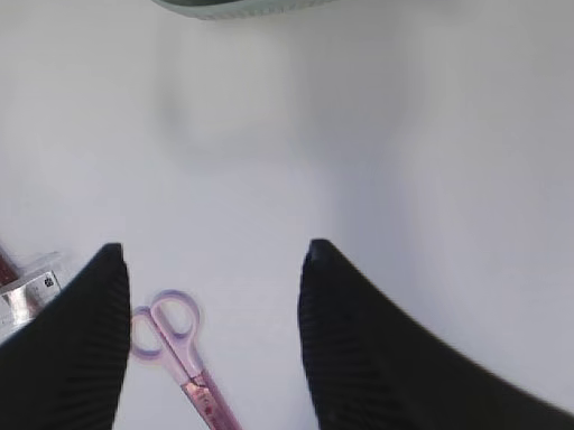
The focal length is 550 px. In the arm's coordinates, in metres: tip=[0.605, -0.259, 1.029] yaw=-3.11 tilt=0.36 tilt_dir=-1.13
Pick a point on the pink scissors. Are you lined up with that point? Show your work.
Pink scissors: at (175, 346)
Going straight down, the gripper lands at: (258, 145)
Gap right in the picture ~ -0.053 m
Gap up in the picture ~ -0.130 m
Picture right, in the arm's axes = (cos(yaw), sin(yaw)) = (cos(-3.11), sin(-3.11)) = (-1.000, -0.032)
Picture up, in the arm's axes = (-sin(yaw), cos(yaw)) = (0.032, -1.000)
Move = gap right * picture right + gap up * picture up = -0.053 * (-1.000, -0.032) + (-0.130) * (0.032, -1.000) = (0.049, 0.132) m
Target = tip + move = (0.605, -0.259) + (0.049, 0.132) = (0.654, -0.127) m
Distance to move = sqrt(0.049**2 + 0.132**2) = 0.141 m
Lined up (within 0.02 m)? 0.141 >= 0.02, so no
